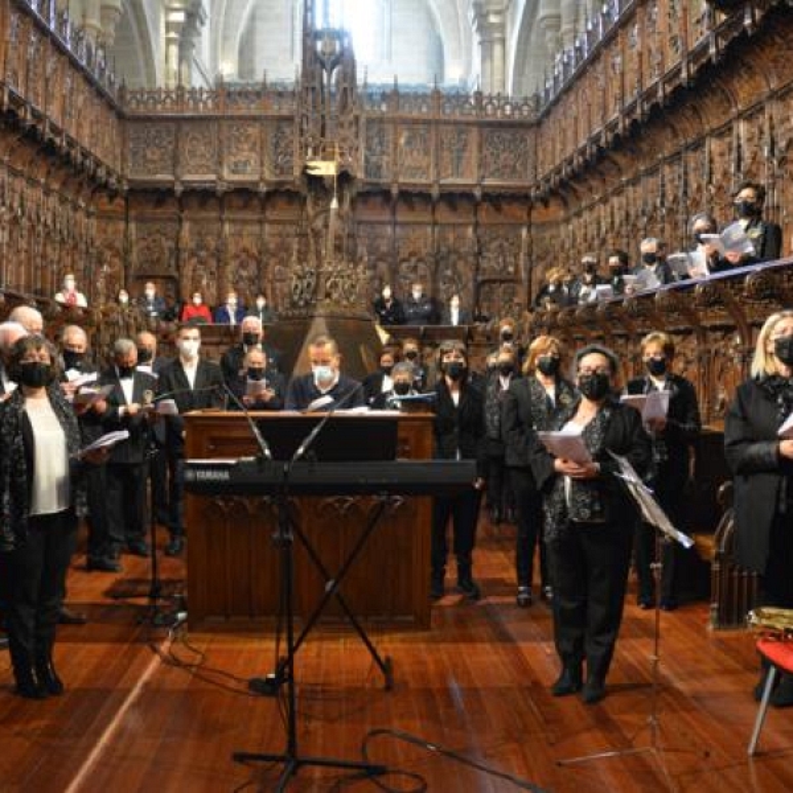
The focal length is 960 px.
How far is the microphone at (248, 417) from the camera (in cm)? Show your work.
Opposite edges: (226, 384), (270, 458)
Actual span across the line of sight ≈ 32.1 cm
Apparent span = √((270 - 226)² + (458 - 384)²) = 86 px
Depth = focal length × actual span / apparent span = 960 × 32.1 / 86 = 358.3 cm
